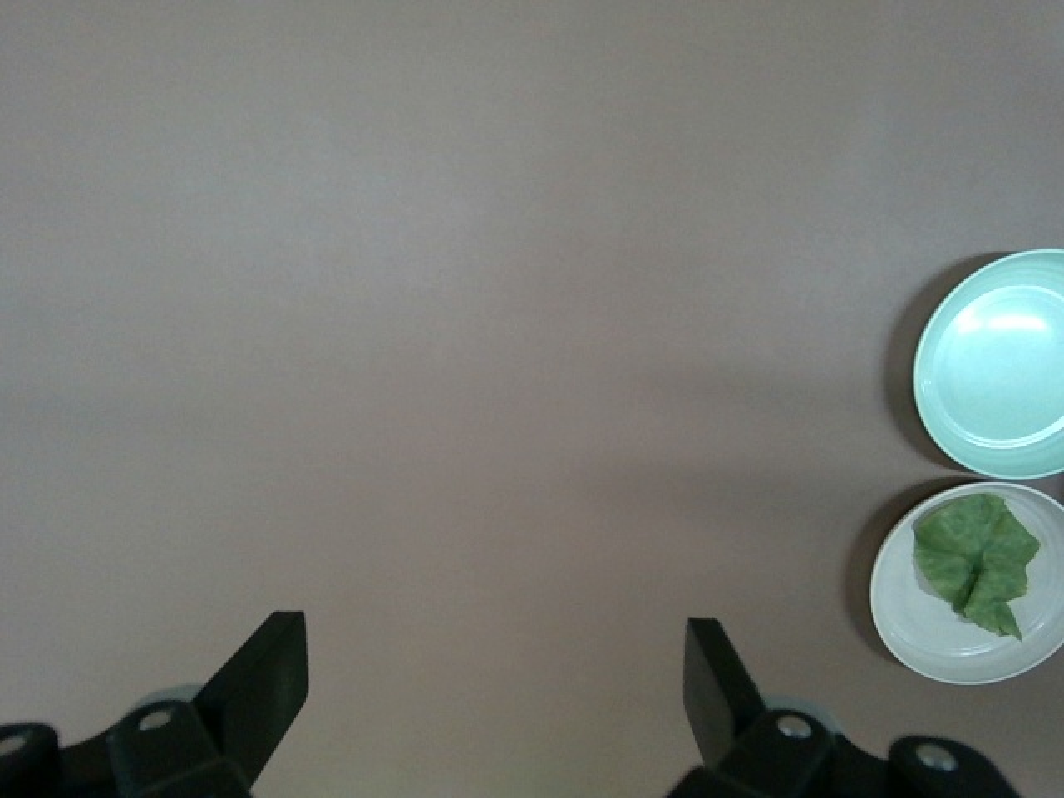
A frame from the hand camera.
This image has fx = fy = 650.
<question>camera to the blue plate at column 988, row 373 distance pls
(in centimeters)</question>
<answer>56.2cm</answer>
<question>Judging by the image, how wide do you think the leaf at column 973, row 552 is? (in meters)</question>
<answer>0.098m</answer>
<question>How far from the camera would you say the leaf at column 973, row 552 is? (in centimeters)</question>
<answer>58.4cm</answer>
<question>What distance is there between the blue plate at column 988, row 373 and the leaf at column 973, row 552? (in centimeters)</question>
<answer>16.5cm</answer>
